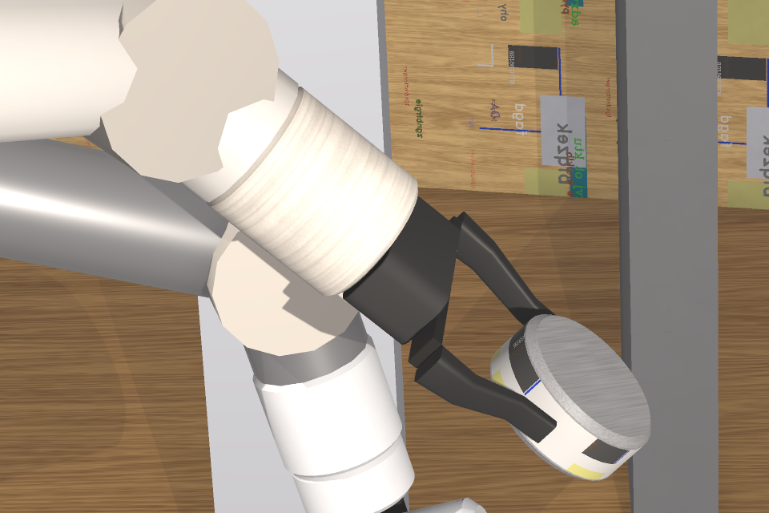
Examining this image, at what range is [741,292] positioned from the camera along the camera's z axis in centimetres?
415.8

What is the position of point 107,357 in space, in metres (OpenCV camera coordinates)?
(-0.358, 0.131, 4.070)

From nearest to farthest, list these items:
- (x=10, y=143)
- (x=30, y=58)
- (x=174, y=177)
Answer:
(x=30, y=58)
(x=174, y=177)
(x=10, y=143)

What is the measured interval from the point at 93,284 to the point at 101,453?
0.489 meters

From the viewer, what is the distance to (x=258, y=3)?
3.104 metres

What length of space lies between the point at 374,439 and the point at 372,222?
307 millimetres

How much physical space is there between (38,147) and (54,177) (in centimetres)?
2.0

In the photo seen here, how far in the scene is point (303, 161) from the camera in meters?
1.506

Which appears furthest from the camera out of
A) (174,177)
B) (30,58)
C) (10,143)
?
(10,143)

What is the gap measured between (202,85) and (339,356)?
335 millimetres

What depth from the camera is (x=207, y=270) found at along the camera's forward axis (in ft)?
5.712

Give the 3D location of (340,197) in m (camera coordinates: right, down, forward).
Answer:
(-0.021, -0.028, 1.512)

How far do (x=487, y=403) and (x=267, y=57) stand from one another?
199mm

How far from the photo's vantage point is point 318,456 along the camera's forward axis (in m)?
1.796

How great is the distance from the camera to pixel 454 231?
5.186 ft

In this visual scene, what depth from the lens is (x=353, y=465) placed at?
1797 millimetres

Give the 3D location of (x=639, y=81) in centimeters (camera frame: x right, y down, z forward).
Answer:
(26.7, -18.3, 329.9)

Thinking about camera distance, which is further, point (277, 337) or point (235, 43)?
point (277, 337)

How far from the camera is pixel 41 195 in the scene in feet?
5.558

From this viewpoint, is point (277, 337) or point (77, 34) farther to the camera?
point (277, 337)

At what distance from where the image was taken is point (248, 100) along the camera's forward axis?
149.7 cm

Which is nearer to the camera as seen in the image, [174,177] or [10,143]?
[174,177]

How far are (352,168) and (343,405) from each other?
0.973 feet
